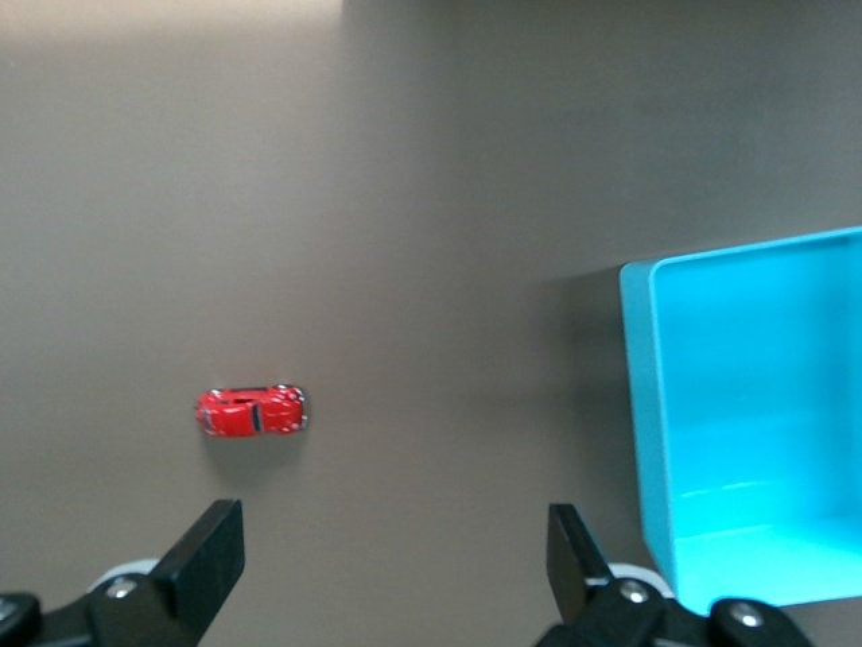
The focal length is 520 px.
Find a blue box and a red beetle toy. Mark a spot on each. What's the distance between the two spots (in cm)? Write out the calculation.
Blue box: pixel (744, 336), depth ≈ 50.2 cm
Red beetle toy: pixel (259, 410), depth ≈ 45.9 cm
Offset in the image plane ≈ 46.0 cm
Depth offset = 50.2 − 45.9 = 4.3 cm
Total distance = √(offset in the image plane² + depth offset²) = √(46.0² + 4.3²) = 46.2 cm
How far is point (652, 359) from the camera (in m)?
0.394
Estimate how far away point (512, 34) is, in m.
0.464
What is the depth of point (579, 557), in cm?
11.9
